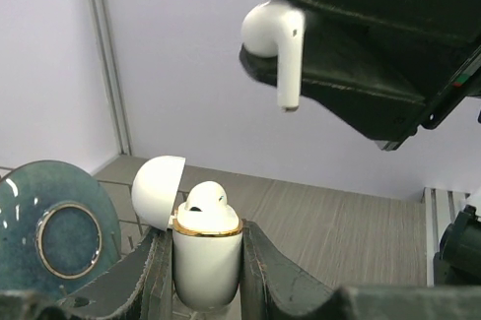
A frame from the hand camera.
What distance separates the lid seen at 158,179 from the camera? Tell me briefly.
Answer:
About 12.1 cm.
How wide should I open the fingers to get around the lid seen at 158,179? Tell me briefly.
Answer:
It's about 1.4 cm across.
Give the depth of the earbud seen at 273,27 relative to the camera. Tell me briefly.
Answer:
10.2 cm, roughly.
